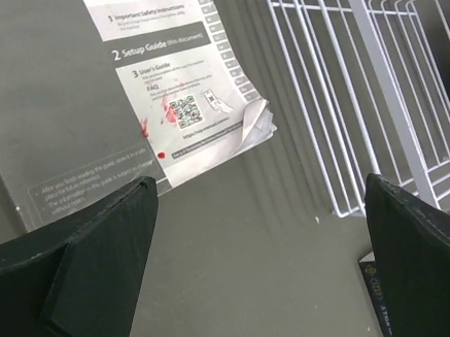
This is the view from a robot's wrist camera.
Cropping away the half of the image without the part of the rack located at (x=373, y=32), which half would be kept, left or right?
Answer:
right
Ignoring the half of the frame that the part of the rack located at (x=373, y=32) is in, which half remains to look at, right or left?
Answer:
left
